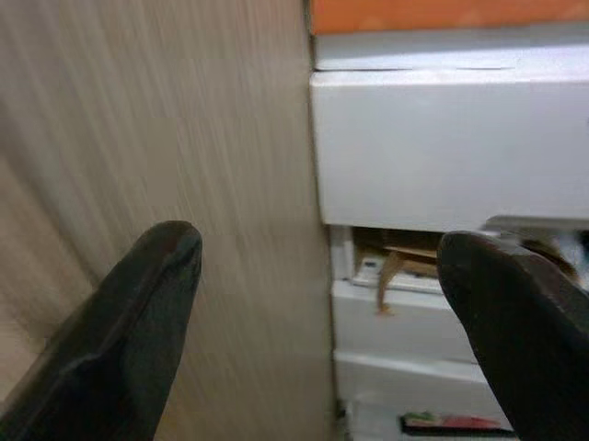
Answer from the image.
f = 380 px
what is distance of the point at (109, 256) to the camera 8.8 cm
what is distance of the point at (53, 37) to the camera 6.8 cm
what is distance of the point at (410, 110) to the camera 28.0 cm
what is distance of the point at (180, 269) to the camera 8.1 cm
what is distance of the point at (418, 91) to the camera 27.0 cm
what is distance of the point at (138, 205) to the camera 9.7 cm
